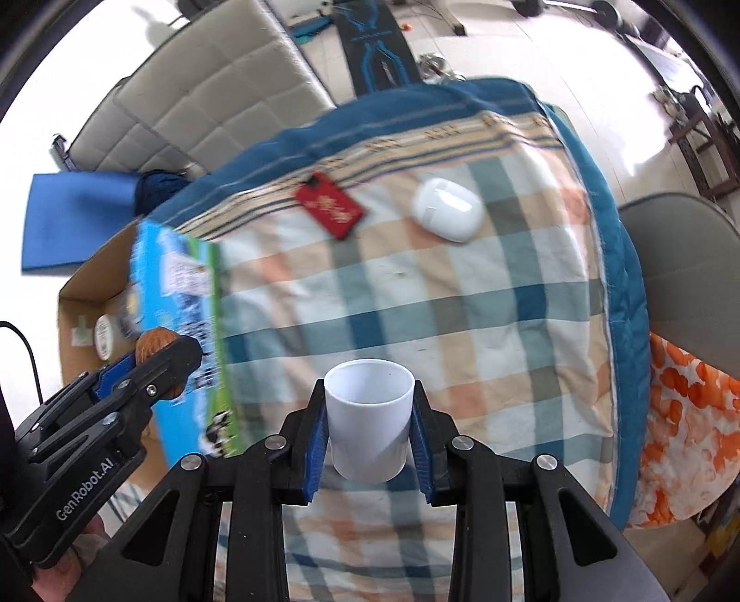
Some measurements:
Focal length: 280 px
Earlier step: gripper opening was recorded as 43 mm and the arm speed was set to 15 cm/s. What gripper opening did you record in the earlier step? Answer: 43 mm
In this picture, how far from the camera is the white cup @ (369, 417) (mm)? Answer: Roughly 92 millimeters
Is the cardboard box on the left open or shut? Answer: The cardboard box is open.
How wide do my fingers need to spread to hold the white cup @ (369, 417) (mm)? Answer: Roughly 30 millimeters
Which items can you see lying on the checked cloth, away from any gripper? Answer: A small red item and a small white rounded case.
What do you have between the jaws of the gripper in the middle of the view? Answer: The gripper is holding a plain white cup.
